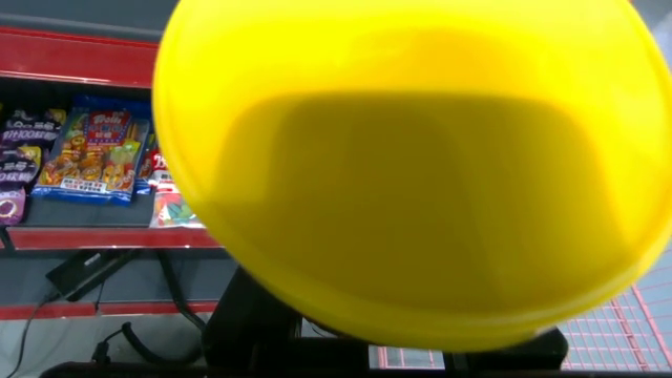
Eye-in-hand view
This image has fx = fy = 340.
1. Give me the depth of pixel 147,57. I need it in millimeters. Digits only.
293
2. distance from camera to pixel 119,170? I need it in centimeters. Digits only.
64.3
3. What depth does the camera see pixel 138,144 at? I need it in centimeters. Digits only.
67.6
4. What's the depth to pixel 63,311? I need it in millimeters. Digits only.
905
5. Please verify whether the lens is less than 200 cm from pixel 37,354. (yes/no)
Yes.
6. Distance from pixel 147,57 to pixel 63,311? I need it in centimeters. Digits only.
93.0
